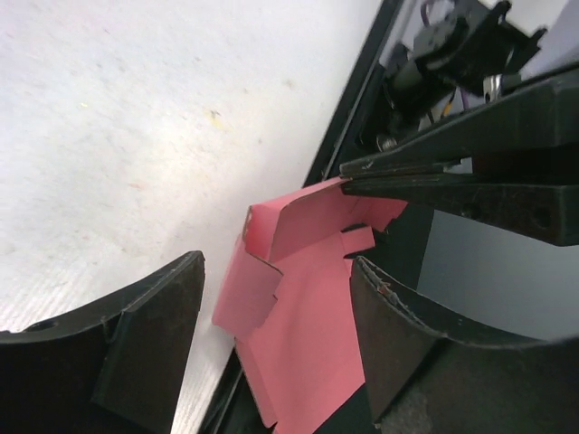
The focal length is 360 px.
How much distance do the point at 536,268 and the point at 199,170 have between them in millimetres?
445

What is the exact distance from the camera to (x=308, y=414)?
0.27m

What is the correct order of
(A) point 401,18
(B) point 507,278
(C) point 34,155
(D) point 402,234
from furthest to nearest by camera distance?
(A) point 401,18 → (B) point 507,278 → (D) point 402,234 → (C) point 34,155

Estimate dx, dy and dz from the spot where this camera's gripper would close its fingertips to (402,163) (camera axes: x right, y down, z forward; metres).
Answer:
(0.064, -0.047, 0.033)

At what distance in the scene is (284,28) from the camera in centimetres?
40.4

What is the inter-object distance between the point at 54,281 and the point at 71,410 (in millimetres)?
208

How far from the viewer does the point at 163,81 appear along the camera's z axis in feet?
1.04

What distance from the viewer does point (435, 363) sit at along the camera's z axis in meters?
0.06

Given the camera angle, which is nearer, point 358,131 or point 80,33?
point 80,33

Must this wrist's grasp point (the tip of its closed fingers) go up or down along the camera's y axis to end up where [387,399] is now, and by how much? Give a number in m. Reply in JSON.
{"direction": "down", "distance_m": 0.030}

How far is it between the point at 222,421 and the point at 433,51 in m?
0.36

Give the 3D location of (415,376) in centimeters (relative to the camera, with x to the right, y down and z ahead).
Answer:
(2.6, 3.2, 7.3)

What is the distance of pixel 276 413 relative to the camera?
249 millimetres

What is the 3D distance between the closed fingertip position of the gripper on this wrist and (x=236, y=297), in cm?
7.2

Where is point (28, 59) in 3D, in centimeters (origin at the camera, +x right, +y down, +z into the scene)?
(-20.2, -12.6, 27.4)

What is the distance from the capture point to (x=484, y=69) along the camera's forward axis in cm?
31.3

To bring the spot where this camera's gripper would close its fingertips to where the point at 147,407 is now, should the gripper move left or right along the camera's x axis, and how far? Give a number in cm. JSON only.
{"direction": "left", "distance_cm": 3.2}

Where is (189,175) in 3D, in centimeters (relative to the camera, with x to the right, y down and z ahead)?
(-8.3, -3.8, 30.1)

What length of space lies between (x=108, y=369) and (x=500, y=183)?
0.509ft

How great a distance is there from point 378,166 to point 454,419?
0.15 metres

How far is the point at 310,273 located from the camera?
28.8 cm

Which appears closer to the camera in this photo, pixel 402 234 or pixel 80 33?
pixel 80 33

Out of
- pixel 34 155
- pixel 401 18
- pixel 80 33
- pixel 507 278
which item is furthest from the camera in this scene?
pixel 401 18

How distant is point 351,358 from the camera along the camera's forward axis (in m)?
0.30

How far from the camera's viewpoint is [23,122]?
0.26 metres

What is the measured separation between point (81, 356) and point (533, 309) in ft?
1.68
